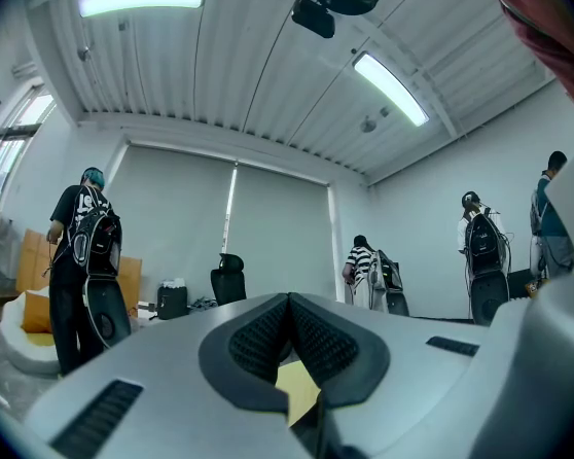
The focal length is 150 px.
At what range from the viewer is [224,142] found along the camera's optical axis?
209.6cm

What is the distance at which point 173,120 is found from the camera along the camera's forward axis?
1791mm

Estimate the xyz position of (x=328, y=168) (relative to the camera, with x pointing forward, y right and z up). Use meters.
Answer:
(2.779, 0.797, 1.168)

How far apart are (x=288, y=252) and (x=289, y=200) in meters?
0.886

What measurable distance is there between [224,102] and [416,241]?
384.0 cm

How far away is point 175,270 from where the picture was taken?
1738mm

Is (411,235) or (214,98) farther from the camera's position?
(411,235)

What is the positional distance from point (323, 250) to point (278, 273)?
919 millimetres

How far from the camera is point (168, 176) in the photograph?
6.137 feet

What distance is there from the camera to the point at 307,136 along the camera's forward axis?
84.03 inches

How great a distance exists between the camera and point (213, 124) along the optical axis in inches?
77.78

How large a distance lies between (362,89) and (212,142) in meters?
2.171

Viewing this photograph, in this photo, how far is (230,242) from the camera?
6.924ft

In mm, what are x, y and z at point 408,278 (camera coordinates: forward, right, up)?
(2387, 2238, -933)

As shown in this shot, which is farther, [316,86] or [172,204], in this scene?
[172,204]

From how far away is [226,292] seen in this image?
1.294 metres

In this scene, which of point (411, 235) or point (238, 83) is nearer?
point (238, 83)
